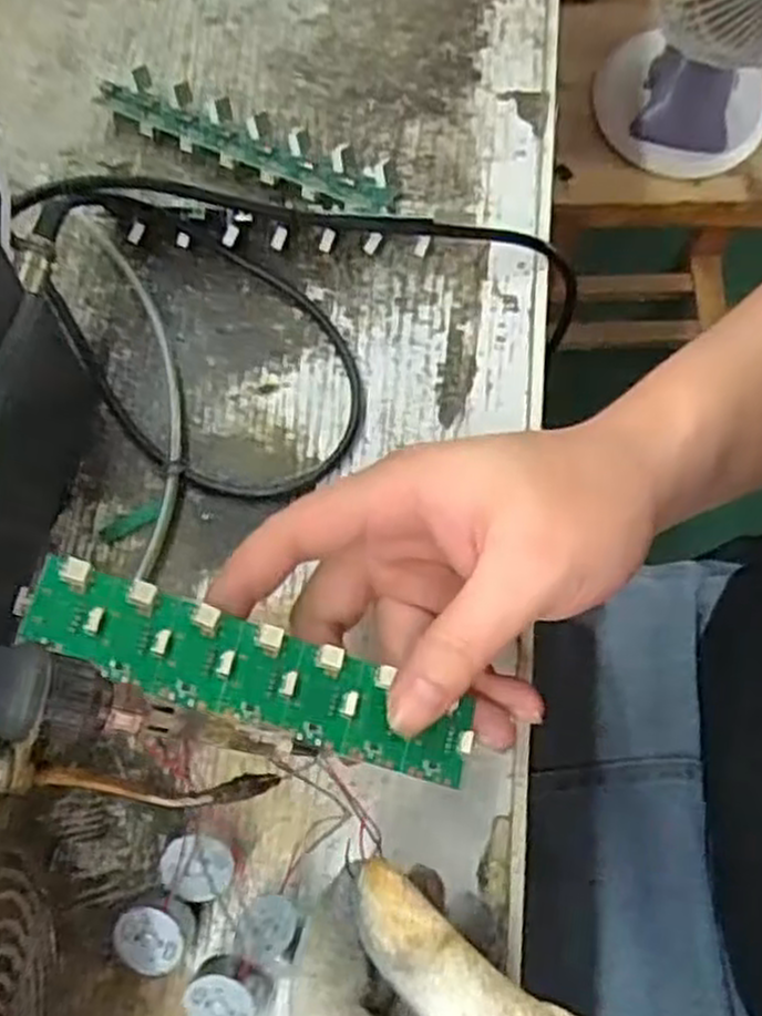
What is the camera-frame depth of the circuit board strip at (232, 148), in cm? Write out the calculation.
Opposite edges: (100, 85), (399, 201)
Real span parallel to the image plane ≈ 13.9 cm
Span in the image = √((399 - 100)² + (201 - 85)²) = 321 px
Focal length ≈ 870 px
Distance = focal length · real span / span in the image = 870 · 13.9 / 321 = 37.7 cm
